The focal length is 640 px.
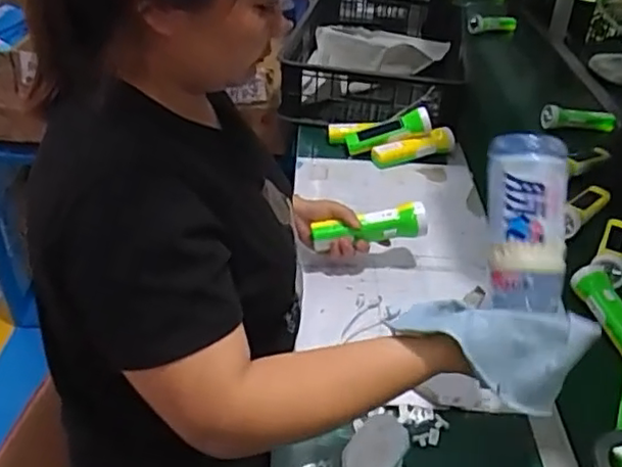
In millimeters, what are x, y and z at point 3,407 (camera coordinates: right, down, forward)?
(-892, 504, 1976)

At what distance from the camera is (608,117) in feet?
4.67

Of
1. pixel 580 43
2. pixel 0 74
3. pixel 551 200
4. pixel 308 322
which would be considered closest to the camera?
pixel 551 200

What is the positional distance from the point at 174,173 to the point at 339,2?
55.69 inches

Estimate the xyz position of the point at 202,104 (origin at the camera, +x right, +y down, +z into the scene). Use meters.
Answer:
(-0.124, -0.150, 0.751)

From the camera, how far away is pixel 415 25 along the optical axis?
1.87 m

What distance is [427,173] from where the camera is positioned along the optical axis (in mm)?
1261

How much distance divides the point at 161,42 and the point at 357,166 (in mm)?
670

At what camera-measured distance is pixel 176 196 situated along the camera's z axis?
61.2 cm

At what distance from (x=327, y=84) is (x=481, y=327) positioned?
93.0 cm

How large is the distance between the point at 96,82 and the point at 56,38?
0.06m

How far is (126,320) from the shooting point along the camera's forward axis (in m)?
0.59

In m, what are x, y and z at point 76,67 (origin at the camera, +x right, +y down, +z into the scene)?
(-0.233, -0.166, 0.653)

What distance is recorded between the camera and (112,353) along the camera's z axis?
605 millimetres

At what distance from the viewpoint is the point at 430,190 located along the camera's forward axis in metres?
1.22

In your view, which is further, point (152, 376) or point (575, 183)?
point (575, 183)

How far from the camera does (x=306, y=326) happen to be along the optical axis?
2.989ft

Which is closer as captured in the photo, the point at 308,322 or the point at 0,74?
the point at 308,322

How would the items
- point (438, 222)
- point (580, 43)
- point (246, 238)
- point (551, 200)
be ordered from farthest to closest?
point (580, 43) → point (438, 222) → point (246, 238) → point (551, 200)

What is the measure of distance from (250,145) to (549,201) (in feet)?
1.31

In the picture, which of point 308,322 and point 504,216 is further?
point 308,322

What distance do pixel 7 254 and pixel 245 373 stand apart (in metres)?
1.61

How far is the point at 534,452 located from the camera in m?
0.73
